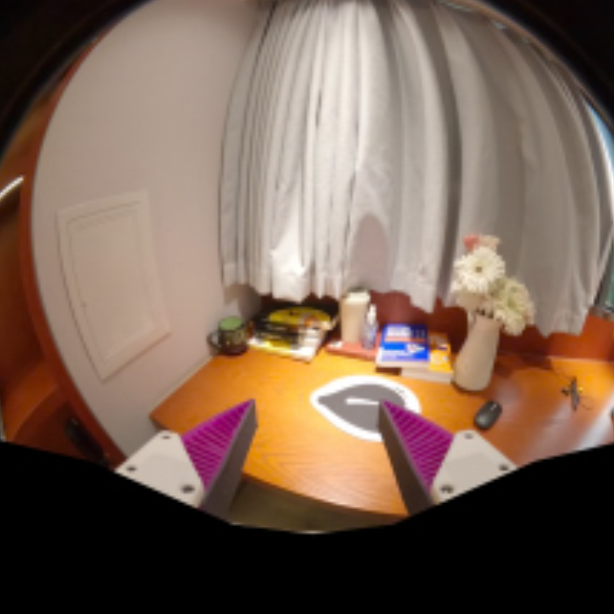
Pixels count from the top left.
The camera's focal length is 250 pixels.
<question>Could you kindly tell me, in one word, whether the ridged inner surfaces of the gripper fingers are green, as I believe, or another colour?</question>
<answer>Purple</answer>
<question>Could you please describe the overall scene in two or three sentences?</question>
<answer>A wooden desk stands in a corner beneath pale grey curtains, next to a plain light wall with a rectangular panel. On the desk are books, a cup, a bottle, a computer mouse, a vase of flowers and a flat grey shape with a white border. Two gripper fingers with purple ridged inner surfaces reach in from the bottom of the view.</answer>
<question>Please report how much more distance separates the camera from the light upright container at (357, 322) than from the white panelled wall at (113, 274). Tell me briefly.</question>
<answer>Estimated 0.334 metres.</answer>
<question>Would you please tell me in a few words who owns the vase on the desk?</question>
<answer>Sorry, the photo can't show that.</answer>
